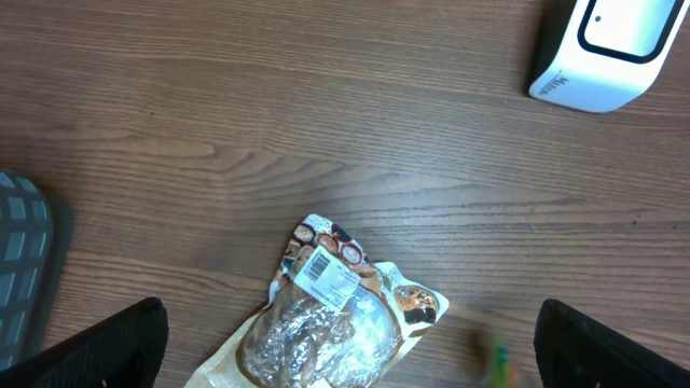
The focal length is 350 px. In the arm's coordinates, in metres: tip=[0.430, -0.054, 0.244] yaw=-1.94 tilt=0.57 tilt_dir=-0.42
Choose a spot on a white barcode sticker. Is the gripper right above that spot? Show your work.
White barcode sticker: at (325, 278)
Spot straight below the gripper: (338, 259)
Error right in the image ≈ -0.012 m
Error up in the image ≈ -0.016 m
Image right, in the arm's axes = (cos(yaw), sin(yaw)) = (cos(-1.94), sin(-1.94)) = (-0.361, -0.933)
Image up, in the arm's axes = (-sin(yaw), cos(yaw)) = (0.933, -0.361)
Move = error right × image right + error up × image up = -0.012 × (-0.361, -0.933) + (-0.016) × (0.933, -0.361) = (-0.011, 0.017) m
New position = tip + move = (0.430, -0.054) + (-0.011, 0.017) = (0.419, -0.037) m
Length of the move = √((-0.011)² + 0.017²) = 0.02025 m
Lined up (within 0.02 m)? 0.02025 ≥ 0.02, so no
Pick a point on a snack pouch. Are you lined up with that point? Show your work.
Snack pouch: at (346, 317)
Spot straight below the gripper: (338, 259)
Error right in the image ≈ 0.007 m
Error up in the image ≈ -0.050 m
Image right, in the arm's axes = (cos(yaw), sin(yaw)) = (cos(-1.94), sin(-1.94)) = (-0.361, -0.933)
Image up, in the arm's axes = (-sin(yaw), cos(yaw)) = (0.933, -0.361)
Move = error right × image right + error up × image up = 0.007 × (-0.361, -0.933) + (-0.050) × (0.933, -0.361) = (-0.049, 0.012) m
New position = tip + move = (0.430, -0.054) + (-0.049, 0.012) = (0.381, -0.042) m
Length of the move = √((-0.049)² + 0.012²) = 0.050 m
Lined up (within 0.02 m)? 0.050 ≥ 0.02, so no
